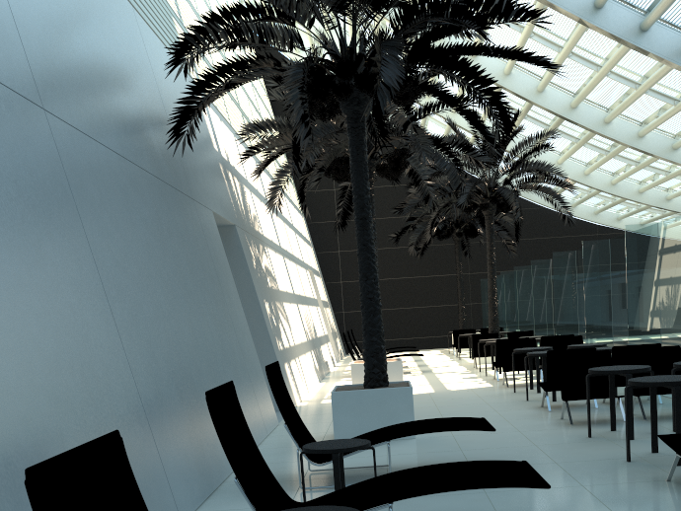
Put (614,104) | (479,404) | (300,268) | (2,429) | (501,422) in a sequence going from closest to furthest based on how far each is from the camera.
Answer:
(2,429), (501,422), (479,404), (614,104), (300,268)

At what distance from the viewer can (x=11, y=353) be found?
15.6ft

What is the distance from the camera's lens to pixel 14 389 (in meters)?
4.63

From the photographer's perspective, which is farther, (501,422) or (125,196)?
(501,422)

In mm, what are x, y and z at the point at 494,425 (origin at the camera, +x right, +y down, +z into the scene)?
(2011, 2191, 10963)

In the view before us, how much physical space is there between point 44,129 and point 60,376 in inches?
85.9

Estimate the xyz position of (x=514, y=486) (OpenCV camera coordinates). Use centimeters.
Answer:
(104, 137, 498)

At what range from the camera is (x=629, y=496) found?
20.9 feet

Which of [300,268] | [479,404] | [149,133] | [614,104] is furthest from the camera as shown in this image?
[300,268]

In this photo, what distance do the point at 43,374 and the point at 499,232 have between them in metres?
28.0

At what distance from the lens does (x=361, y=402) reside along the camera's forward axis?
34.0ft

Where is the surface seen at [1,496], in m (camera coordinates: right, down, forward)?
(-1.61, 1.14, 4.06)

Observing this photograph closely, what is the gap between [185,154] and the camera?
12.4m

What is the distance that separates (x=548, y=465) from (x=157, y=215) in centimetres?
479

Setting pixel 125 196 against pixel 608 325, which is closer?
pixel 125 196

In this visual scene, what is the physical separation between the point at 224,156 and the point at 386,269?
1969 cm

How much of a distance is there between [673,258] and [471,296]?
23082mm

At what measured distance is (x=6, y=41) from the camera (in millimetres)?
6552

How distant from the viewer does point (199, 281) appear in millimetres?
10466

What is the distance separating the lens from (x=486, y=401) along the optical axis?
13.9m

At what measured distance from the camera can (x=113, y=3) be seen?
1090 centimetres

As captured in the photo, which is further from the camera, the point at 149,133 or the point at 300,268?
the point at 300,268

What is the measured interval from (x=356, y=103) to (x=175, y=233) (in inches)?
112
